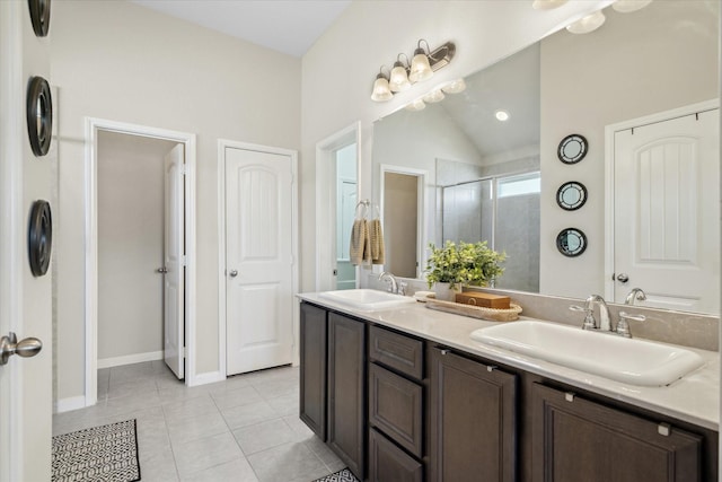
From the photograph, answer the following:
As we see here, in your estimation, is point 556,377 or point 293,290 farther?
point 293,290

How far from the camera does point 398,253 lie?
8.25 ft

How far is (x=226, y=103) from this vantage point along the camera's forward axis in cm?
334

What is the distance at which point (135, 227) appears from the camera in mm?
3777

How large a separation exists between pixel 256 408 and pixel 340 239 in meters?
2.06

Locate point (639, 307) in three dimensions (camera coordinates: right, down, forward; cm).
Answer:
(99, 24, 130)

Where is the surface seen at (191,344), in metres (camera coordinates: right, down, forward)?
(-1.46, 0.89, 3.15)

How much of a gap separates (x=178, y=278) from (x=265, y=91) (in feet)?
6.33

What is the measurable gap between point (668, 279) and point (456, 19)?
1.60 m

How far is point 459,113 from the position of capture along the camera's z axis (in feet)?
6.68

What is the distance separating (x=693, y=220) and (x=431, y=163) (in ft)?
4.24

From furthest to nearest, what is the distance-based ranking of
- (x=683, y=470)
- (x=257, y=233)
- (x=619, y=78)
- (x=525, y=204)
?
(x=257, y=233) → (x=525, y=204) → (x=619, y=78) → (x=683, y=470)

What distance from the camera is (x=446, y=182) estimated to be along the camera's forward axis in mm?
2129

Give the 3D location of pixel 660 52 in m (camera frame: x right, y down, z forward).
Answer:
(1.03, -0.65, 1.25)

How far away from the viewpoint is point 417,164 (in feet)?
7.63

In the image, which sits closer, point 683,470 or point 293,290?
point 683,470

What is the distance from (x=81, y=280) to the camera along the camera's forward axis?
8.96 ft

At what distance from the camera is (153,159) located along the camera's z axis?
3.87 meters

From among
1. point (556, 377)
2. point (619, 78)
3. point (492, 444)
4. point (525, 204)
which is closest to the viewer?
point (556, 377)

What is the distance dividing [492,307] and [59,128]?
3162 millimetres

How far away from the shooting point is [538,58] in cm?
163

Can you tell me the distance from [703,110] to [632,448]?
3.47 feet

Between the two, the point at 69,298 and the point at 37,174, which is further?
the point at 69,298
